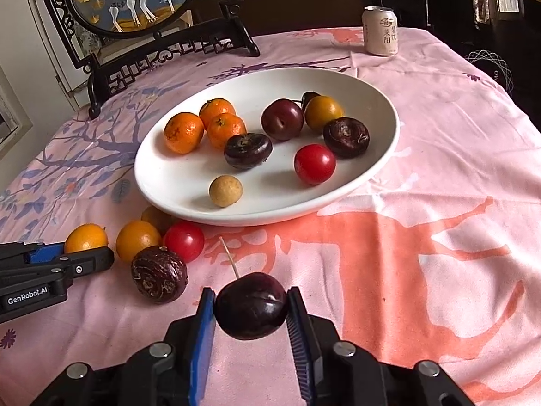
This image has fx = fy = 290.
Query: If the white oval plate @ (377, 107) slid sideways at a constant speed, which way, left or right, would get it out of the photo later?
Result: left
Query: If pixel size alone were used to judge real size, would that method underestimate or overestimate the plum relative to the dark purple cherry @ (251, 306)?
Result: underestimate
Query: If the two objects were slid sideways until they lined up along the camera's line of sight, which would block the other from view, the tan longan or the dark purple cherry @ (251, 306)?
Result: the dark purple cherry
